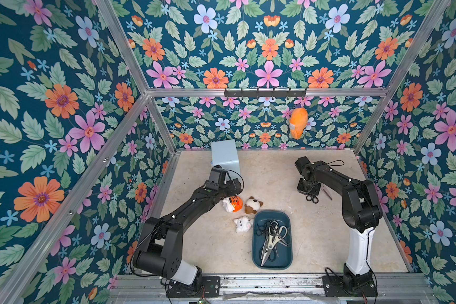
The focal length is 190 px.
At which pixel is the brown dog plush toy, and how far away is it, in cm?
(252, 205), 94.6 cm
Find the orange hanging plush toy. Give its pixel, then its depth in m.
(298, 117), 0.985 m
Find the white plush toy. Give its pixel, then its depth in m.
(243, 224), 0.879 m
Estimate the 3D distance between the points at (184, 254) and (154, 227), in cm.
44.9
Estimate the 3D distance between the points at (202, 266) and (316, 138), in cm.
94.3
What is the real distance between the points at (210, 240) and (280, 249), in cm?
31.7
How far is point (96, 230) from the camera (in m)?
0.692
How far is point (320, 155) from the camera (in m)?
1.222
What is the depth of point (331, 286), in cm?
74.8
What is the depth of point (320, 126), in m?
1.140
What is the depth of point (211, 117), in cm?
108.9
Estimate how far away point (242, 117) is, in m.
1.091
